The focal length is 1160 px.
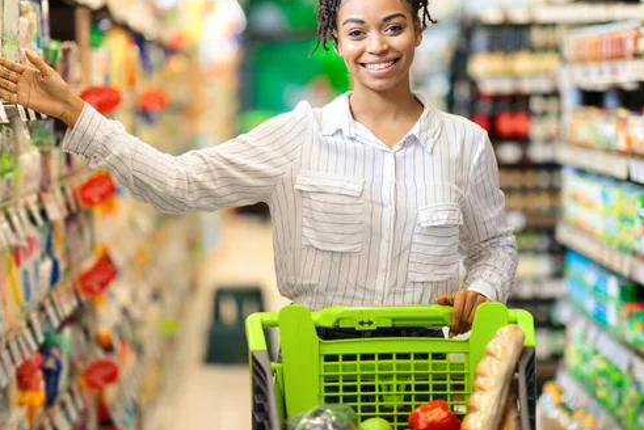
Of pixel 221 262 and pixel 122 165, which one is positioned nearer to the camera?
pixel 122 165

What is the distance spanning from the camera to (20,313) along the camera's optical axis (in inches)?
136

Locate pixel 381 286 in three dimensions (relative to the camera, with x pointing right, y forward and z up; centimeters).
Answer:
(14, 272, -17)

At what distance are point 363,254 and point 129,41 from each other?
351cm

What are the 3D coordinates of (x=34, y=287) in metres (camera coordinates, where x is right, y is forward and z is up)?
(-0.90, 3.66, -0.23)

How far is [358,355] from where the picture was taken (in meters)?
2.41

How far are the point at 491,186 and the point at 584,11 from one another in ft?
16.2

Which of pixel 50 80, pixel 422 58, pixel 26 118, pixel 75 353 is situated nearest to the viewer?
pixel 50 80

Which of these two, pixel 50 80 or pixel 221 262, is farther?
pixel 221 262

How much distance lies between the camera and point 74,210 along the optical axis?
4.19m

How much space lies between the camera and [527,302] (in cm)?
771

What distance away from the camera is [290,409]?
241 centimetres

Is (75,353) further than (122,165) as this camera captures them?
Yes

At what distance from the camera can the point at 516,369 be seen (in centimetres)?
231

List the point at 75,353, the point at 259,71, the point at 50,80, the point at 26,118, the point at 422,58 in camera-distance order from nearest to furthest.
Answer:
1. the point at 50,80
2. the point at 26,118
3. the point at 75,353
4. the point at 422,58
5. the point at 259,71

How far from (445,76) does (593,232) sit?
4.25 meters

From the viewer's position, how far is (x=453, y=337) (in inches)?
101

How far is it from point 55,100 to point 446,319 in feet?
3.16

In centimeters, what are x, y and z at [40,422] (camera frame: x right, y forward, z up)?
(-89, 369, -66)

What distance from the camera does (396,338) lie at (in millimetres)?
2415

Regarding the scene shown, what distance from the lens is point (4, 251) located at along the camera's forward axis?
10.9ft

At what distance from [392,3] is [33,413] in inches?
70.5

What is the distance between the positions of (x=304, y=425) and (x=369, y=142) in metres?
0.81
